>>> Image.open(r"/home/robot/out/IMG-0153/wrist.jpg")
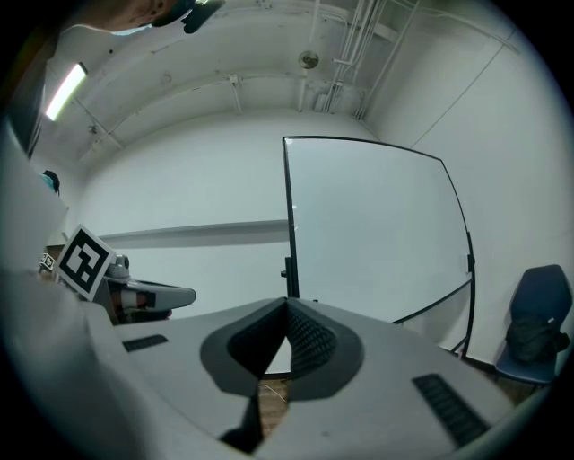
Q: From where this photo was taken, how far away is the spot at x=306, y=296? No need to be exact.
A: 17 inches
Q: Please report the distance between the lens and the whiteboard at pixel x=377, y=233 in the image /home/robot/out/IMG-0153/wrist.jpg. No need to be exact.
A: 19 inches
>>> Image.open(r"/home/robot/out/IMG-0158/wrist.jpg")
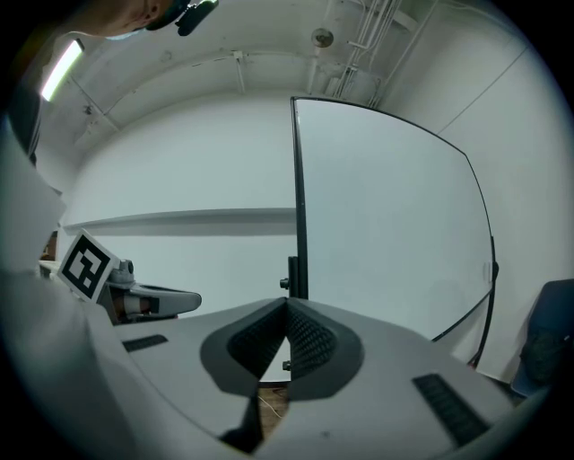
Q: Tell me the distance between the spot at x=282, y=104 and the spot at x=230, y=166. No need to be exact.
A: 39 inches
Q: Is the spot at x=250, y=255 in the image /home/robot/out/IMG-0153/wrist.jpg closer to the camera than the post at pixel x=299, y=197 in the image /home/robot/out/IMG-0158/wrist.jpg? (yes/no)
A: no
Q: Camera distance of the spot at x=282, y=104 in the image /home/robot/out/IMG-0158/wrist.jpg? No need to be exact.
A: 46 inches
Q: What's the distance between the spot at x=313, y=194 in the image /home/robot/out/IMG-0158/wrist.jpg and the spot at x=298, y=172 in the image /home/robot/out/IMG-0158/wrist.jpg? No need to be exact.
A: 3 inches
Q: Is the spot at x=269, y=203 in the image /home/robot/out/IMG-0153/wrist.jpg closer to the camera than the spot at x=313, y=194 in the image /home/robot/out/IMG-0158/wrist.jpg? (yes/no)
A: no
